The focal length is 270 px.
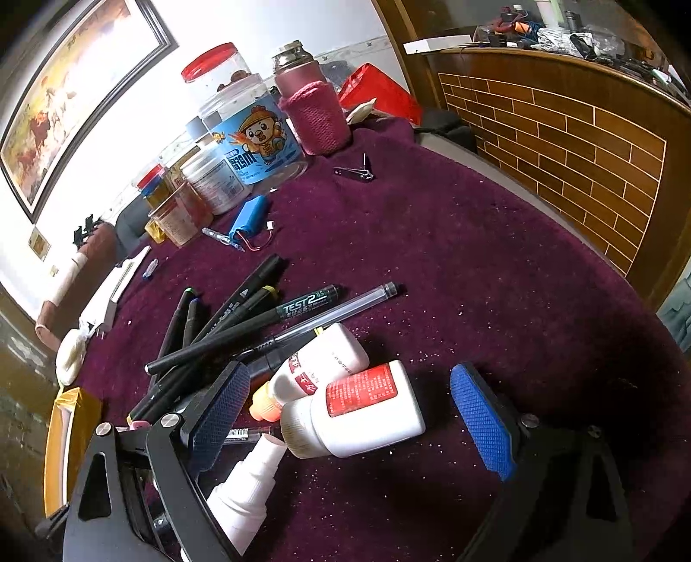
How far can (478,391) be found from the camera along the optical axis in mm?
83

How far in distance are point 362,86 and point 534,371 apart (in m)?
1.033

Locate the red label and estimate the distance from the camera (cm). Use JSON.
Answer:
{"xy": [361, 391], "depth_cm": 9.8}

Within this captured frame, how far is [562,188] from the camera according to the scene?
544 millimetres

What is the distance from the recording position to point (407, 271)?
0.169 meters

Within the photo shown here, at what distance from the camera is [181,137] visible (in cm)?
119.7

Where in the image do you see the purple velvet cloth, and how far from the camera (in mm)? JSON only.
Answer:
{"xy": [496, 281], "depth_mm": 128}

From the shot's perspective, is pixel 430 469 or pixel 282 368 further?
pixel 282 368

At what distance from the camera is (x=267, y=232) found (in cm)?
27.2

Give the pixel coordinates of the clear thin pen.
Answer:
[345, 309]

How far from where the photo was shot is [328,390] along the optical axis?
0.104m

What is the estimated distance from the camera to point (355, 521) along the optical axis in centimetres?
8.8

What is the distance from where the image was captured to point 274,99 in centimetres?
28.2

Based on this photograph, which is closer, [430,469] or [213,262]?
[430,469]

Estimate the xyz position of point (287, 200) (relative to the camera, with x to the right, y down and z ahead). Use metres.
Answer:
(-0.071, -0.111, 0.302)

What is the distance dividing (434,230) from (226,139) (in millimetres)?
284

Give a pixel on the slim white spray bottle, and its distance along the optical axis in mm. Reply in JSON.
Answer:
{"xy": [242, 493], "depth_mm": 91}

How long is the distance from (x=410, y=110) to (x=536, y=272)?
1033mm

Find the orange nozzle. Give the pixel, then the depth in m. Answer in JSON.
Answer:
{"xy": [322, 361], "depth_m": 0.120}

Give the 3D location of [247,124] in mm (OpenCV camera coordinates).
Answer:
(-123, -208, 265)

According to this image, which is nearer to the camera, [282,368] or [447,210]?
[282,368]

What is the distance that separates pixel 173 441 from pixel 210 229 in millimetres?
326
